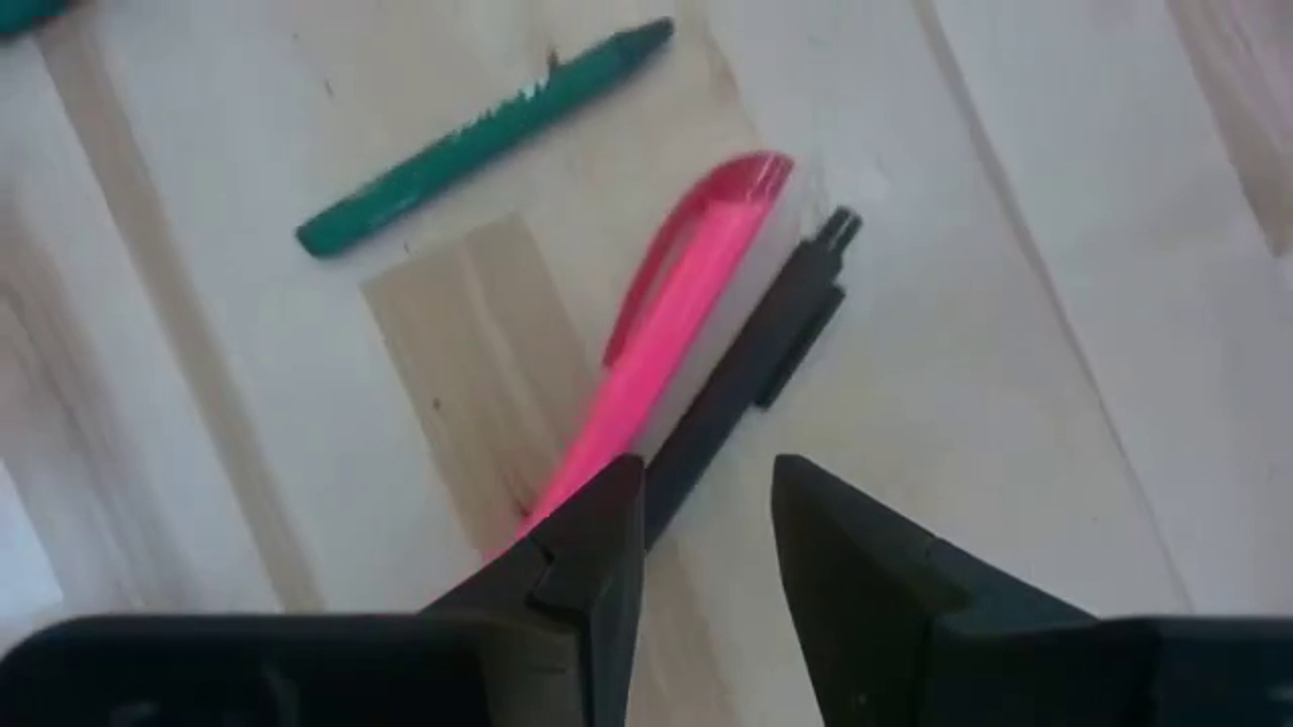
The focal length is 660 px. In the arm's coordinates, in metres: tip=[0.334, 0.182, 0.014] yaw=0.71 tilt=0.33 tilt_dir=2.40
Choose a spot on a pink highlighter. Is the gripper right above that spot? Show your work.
Pink highlighter: at (716, 221)
Going straight down, the gripper lands at: (705, 454)
Gap right in the image ≈ 0.001 m
Gap up in the image ≈ 0.046 m
Image right, in the arm's axes = (cos(yaw), sin(yaw)) = (cos(0.71), sin(0.71)) = (0.758, 0.652)
Image up, in the arm's axes = (-sin(yaw), cos(yaw)) = (-0.652, 0.758)
Move = gap right × image right + gap up × image up = 0.001 × (0.758, 0.652) + 0.046 × (-0.652, 0.758) = (-0.029, 0.036) m
Target = tip + move = (0.334, 0.182) + (-0.029, 0.036) = (0.305, 0.218) m
Length of the move = √((-0.029)² + 0.036²) = 0.046 m
Lined up (within 0.02 m)? 0.046 ≥ 0.02, so no
